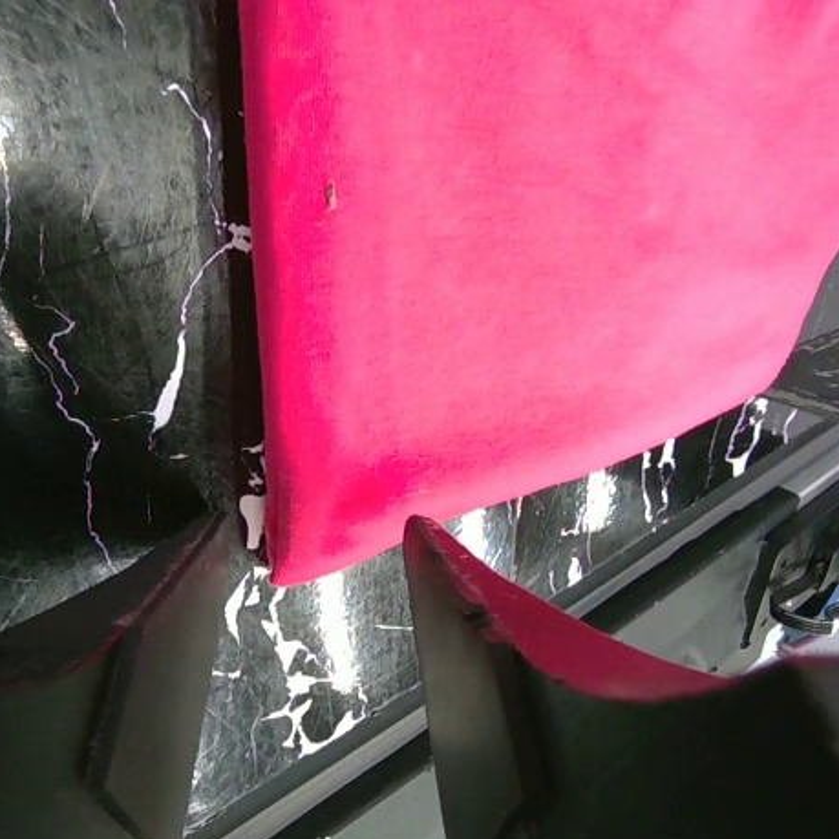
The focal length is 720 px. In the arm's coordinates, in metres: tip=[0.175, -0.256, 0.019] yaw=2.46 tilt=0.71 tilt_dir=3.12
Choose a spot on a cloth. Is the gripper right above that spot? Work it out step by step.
Cloth: at (549, 227)
Where the gripper would land: (304, 533)
Gap right in the picture ≈ 0.061 m
Gap up in the picture ≈ 0.058 m
Picture right, in the arm's axes = (cos(yaw), sin(yaw)) = (cos(2.46), sin(2.46)) = (-0.777, 0.630)
Picture up, in the arm's axes = (-sin(yaw), cos(yaw)) = (-0.630, -0.777)
Move = gap right * picture right + gap up * picture up = 0.061 * (-0.777, 0.630) + 0.058 * (-0.630, -0.777) = (-0.084, -0.007) m
Goal = tip + move = (0.175, -0.256) + (-0.084, -0.007) = (0.091, -0.263) m
Length of the move = sqrt((-0.084)^2 + (-0.007)^2) = 0.084 m
Lined up (within 0.02 m)? 0.084 >= 0.02, so no
